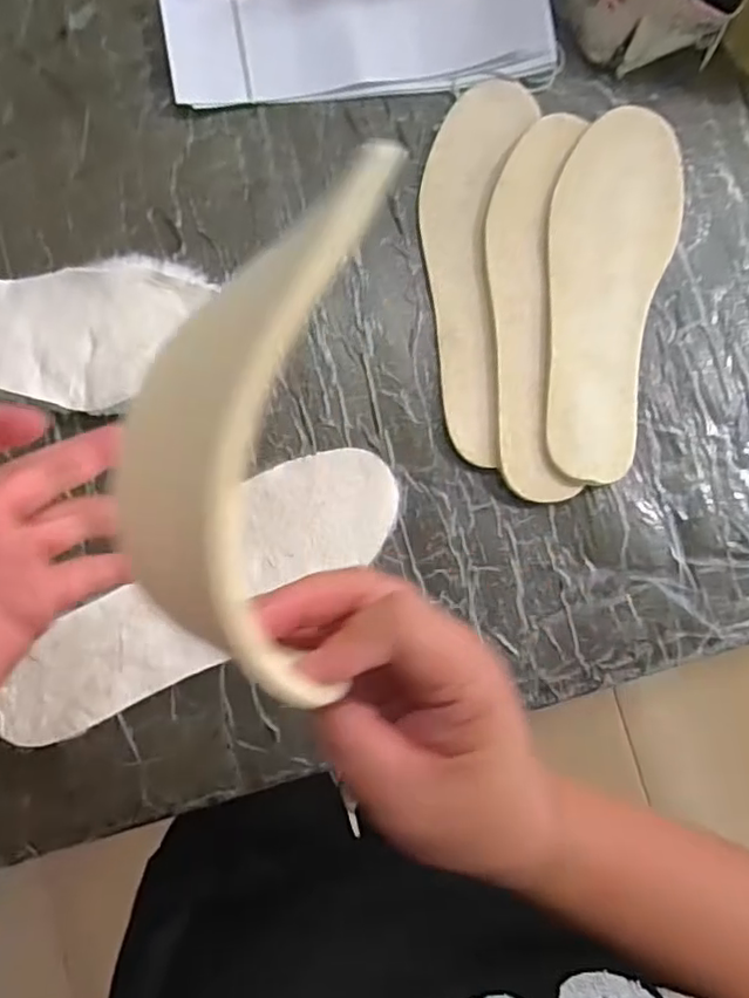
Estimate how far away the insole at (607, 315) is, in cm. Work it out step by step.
Edges: (638, 106), (564, 475)
Physical size ≈ 25.6 cm
Size in pixels = √((638 − 564)² + (475 − 106)²) = 376 px
Focal length ≈ 700 px
Distance = focal length × physical size ÷ size in pixels = 700 × 25.6 ÷ 376 = 47.7 cm
